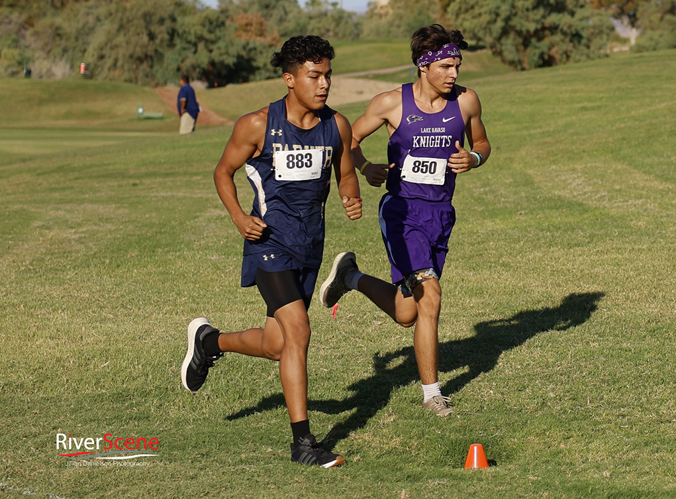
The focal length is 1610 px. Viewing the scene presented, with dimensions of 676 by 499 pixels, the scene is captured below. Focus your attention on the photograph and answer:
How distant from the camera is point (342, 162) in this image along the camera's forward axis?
10297 millimetres

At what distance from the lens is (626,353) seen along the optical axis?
1269cm

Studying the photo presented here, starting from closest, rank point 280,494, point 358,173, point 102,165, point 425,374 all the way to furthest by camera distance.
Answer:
point 280,494 < point 425,374 < point 358,173 < point 102,165

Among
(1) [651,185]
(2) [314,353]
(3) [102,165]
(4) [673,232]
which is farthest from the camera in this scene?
(3) [102,165]

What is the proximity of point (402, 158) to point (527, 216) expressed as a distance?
13.9 meters

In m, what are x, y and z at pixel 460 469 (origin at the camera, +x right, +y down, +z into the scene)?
(0.68, 1.21, 8.91)

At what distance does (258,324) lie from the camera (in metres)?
15.2

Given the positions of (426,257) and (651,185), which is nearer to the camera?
(426,257)

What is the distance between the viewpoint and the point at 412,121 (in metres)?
11.6

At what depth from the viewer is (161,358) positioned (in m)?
13.0

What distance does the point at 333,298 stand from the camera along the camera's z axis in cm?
1330

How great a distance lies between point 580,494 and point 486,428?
207cm

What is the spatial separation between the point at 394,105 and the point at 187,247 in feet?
35.6

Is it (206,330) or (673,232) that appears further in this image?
(673,232)

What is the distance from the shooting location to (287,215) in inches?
389

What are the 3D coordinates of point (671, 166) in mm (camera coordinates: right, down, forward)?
(6404, -1601, 30969)

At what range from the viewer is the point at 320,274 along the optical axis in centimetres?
1961

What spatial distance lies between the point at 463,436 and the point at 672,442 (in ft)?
4.29

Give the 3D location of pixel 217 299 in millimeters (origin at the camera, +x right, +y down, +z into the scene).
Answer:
(-1269, 530, 17000)

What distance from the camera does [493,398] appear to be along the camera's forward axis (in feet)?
36.8

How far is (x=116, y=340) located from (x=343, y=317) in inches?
104

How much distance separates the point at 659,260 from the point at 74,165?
28.5 m

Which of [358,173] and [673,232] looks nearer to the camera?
[673,232]
